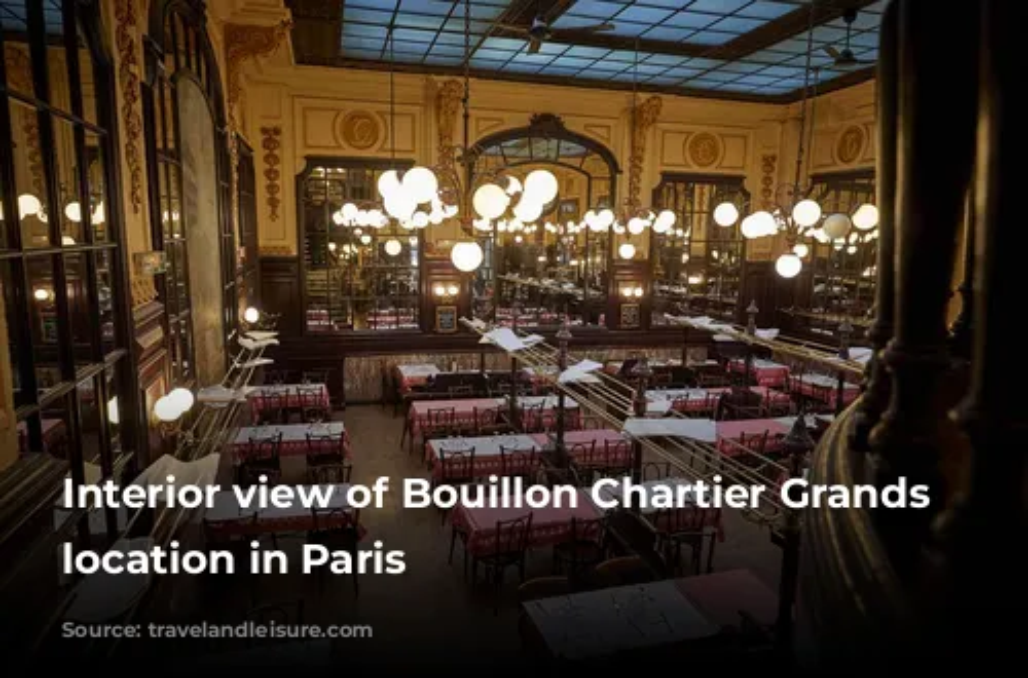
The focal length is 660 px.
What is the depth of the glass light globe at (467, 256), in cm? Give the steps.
Edges: (450, 256), (484, 256)
Physical span ≈ 28.0 cm
Apparent span = 484 - 450 = 34 px
Distance = focal length · physical span / apparent span = 660 · 28.0 / 34 = 543.5 cm
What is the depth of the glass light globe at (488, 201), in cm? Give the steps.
Edges: (471, 201), (510, 201)
Physical span ≈ 27.8 cm
Apparent span = 510 - 471 = 39 px
Distance = focal length · physical span / apparent span = 660 · 27.8 / 39 = 470.5 cm
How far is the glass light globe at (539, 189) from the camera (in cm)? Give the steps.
Edges: (523, 186), (559, 186)
Physical span ≈ 25.8 cm
Apparent span = 559 - 523 = 36 px
Distance = focal length · physical span / apparent span = 660 · 25.8 / 36 = 473.0 cm
